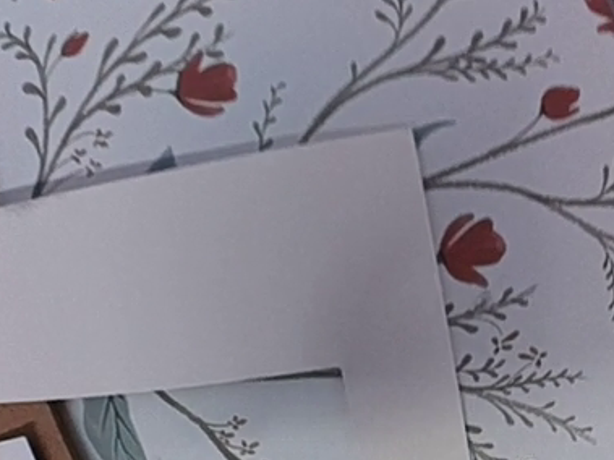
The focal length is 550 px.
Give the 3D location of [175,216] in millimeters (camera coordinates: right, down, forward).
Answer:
(-31, -3, 130)

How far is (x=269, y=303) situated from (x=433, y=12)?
0.263 feet

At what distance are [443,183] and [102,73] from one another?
9.1 centimetres

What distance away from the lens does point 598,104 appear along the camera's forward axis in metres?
0.12

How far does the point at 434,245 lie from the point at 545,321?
0.03 m

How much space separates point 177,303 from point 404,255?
0.178 feet

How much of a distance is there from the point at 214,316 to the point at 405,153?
58 millimetres

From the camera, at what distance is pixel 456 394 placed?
11.9 centimetres

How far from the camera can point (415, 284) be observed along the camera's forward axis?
0.400 ft

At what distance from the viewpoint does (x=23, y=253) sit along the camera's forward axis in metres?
0.14

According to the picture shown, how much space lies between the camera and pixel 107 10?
0.449 ft

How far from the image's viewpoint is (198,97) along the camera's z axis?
13.2cm

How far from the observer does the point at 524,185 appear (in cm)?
12.0

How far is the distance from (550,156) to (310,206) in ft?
0.19

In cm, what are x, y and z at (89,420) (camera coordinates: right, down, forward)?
(-5.7, 4.8, 13.0)

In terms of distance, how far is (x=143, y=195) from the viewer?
13.1 centimetres

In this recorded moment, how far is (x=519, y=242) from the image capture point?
12.0 cm

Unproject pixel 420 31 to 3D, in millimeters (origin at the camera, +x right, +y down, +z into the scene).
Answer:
(27, -48, 126)
